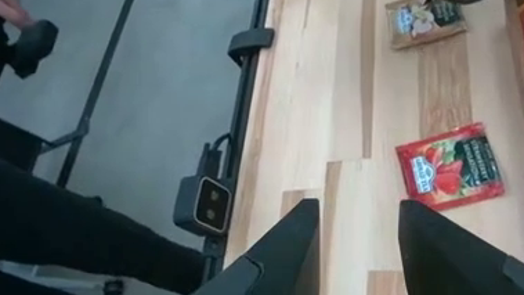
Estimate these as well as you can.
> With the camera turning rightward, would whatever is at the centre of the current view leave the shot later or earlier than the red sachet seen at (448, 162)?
Earlier
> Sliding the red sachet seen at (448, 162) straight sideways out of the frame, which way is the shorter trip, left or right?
Right
